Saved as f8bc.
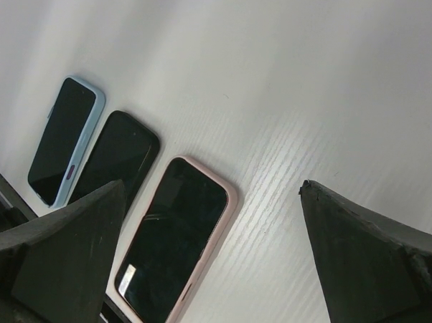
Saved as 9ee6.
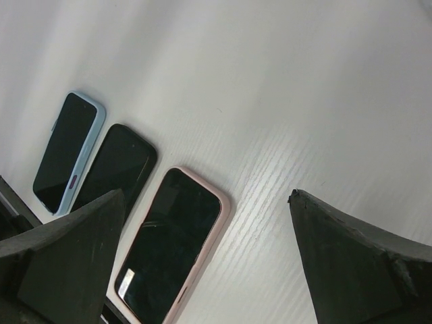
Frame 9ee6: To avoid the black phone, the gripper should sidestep right.
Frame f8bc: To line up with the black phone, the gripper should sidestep left.
